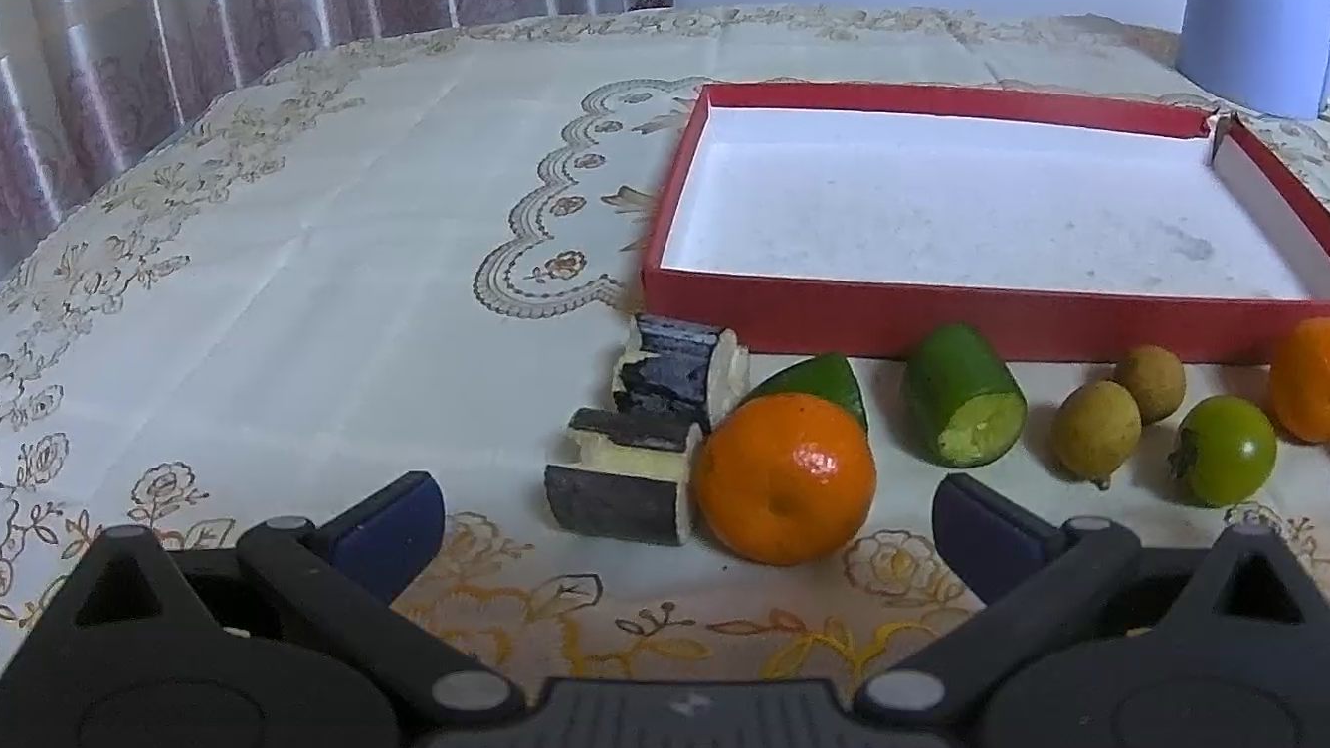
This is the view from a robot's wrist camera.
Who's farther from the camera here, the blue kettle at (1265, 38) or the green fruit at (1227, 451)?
the blue kettle
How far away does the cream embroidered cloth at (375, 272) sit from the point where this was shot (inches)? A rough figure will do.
approx. 12 in
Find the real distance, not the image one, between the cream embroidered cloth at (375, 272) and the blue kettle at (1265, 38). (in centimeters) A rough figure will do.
approx. 64 cm
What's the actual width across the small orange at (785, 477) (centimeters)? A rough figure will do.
approx. 4 cm
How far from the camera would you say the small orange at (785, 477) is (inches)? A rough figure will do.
approx. 7 in
